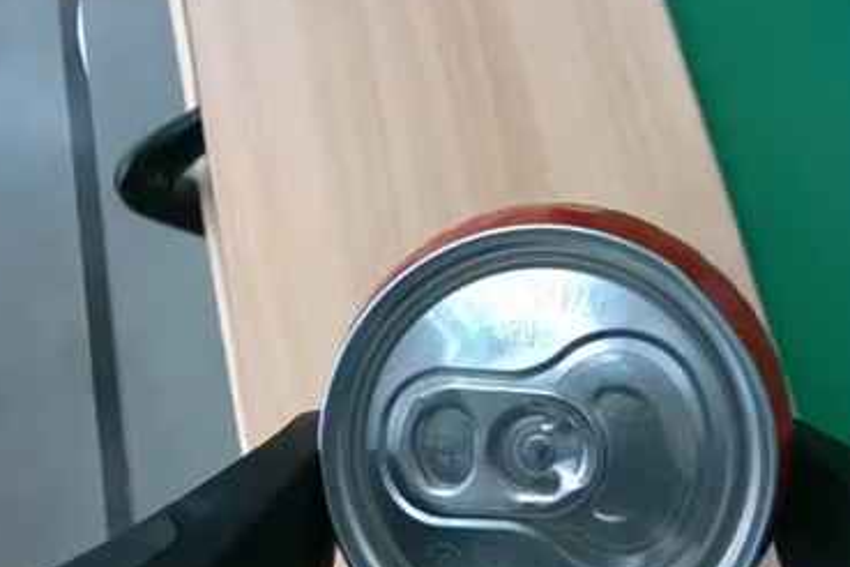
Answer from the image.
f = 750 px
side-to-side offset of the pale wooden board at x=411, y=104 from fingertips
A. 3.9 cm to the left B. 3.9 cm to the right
A. 3.9 cm to the left
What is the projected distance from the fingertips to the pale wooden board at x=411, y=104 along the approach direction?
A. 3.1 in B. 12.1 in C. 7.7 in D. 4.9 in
C. 7.7 in
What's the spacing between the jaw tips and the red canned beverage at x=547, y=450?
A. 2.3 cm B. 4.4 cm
A. 2.3 cm
